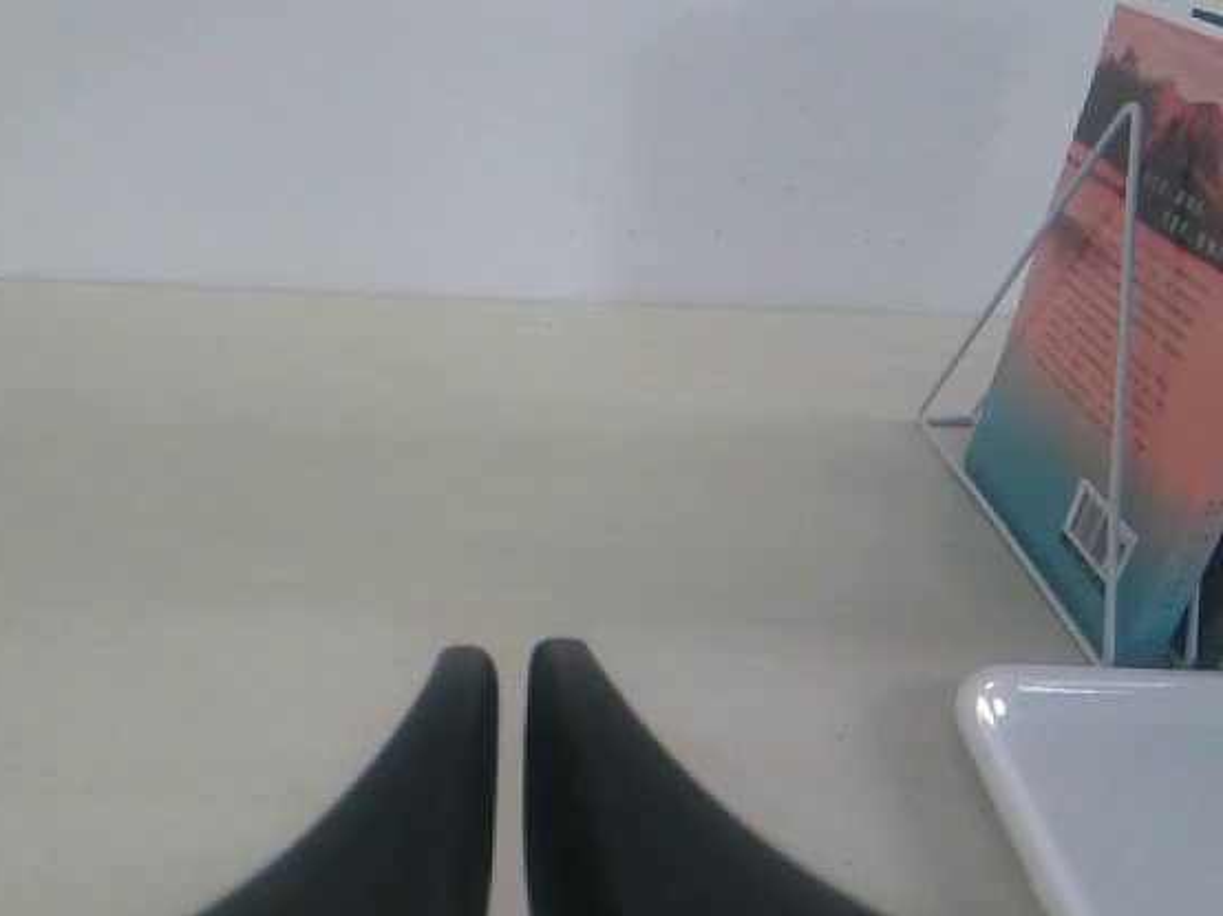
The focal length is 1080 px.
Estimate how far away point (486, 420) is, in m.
0.561
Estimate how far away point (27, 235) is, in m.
0.667
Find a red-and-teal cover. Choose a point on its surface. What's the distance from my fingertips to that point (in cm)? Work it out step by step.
Where the fingertips would meet: pixel (527, 770), depth ≈ 12.0 cm
Red-and-teal cover: pixel (1080, 420), depth ≈ 44.2 cm
Forward = object depth - fingertip depth = 44.2 - 12.0 = 32.2 cm
Right of the fingertips ≈ 22.8 cm
Down from the fingertips ≈ -5.6 cm
Straight-line distance = sqrt(forward^2 + right^2 + down^2) = sqrt(32.2^2 + 22.8^2 + (-5.6)^2) = 39.9 cm
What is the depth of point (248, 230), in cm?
66.5
